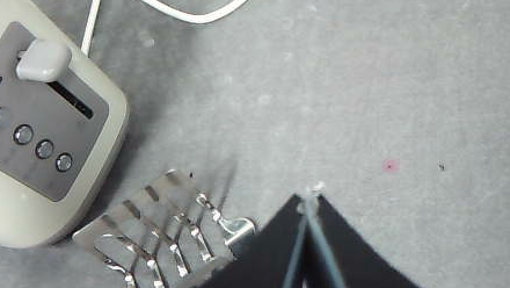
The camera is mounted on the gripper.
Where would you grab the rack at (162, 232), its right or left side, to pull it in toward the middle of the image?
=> right
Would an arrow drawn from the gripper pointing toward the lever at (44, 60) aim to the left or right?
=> left
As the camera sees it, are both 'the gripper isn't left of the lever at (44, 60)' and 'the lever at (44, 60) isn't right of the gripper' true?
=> yes
